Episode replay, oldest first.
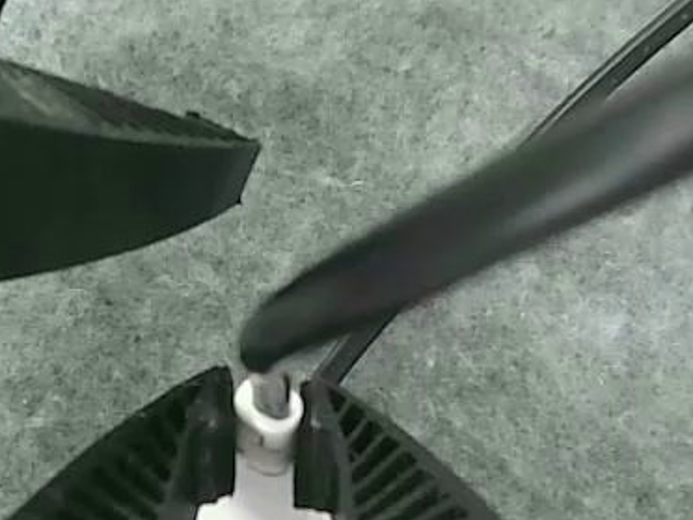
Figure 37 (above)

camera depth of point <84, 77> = 18.4 centimeters
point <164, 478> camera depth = 10.6 centimeters
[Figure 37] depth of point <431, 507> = 10.1 centimeters
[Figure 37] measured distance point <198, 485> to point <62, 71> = 10.9 centimeters
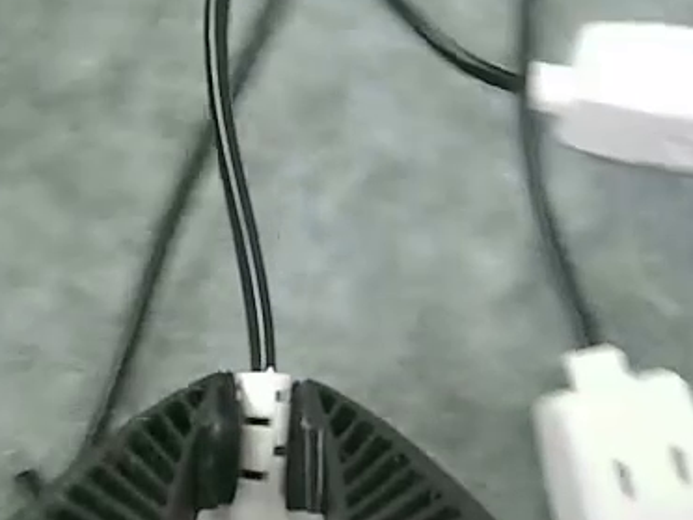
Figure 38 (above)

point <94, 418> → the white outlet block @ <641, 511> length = 11.2 centimeters
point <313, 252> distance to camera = 19.0 centimeters
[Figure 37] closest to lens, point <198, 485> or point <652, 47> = point <198, 485>
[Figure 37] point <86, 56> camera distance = 18.5 centimeters
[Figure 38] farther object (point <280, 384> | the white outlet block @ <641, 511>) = the white outlet block @ <641, 511>
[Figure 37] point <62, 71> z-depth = 18.3 centimeters
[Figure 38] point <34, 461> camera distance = 17.1 centimeters
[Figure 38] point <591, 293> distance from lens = 19.7 centimeters
